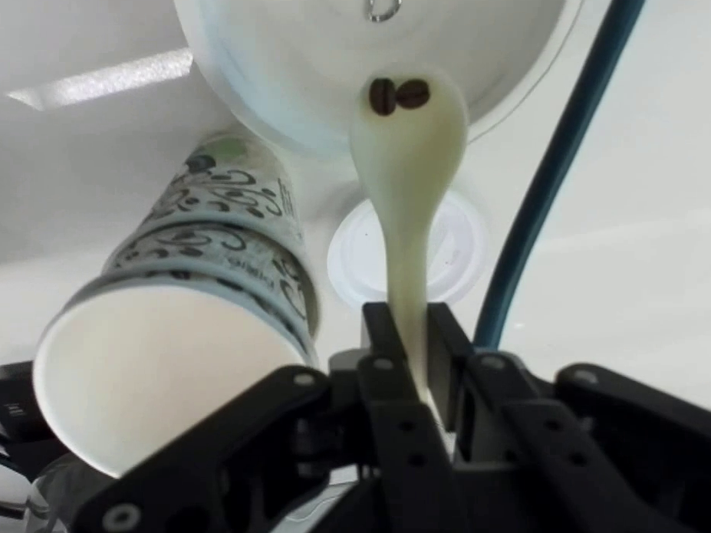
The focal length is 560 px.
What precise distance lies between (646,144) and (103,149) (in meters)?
0.291

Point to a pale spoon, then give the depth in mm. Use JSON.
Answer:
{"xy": [407, 172], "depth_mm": 169}

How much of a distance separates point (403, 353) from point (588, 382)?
0.131 feet

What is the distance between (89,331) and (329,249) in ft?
0.595

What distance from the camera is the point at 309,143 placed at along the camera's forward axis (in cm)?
24.9

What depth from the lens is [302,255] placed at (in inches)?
8.27

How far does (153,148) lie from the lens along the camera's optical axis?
291mm

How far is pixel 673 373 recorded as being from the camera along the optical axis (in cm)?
42.9

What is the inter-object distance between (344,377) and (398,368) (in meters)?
0.013

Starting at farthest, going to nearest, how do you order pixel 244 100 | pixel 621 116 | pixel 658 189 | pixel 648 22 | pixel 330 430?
pixel 658 189
pixel 621 116
pixel 648 22
pixel 244 100
pixel 330 430

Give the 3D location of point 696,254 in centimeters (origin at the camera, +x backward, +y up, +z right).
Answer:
(-36.5, 0.8, 20.9)

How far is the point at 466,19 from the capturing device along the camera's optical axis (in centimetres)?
26.3

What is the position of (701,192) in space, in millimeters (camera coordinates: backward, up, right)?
(-339, 42, 196)

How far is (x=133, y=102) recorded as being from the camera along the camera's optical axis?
0.906 feet

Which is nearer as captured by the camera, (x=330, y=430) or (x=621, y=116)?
(x=330, y=430)

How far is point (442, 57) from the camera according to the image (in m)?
0.272

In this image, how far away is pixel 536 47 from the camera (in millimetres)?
250

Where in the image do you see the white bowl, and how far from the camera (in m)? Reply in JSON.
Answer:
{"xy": [273, 57], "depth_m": 0.260}

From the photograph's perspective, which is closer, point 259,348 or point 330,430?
point 330,430
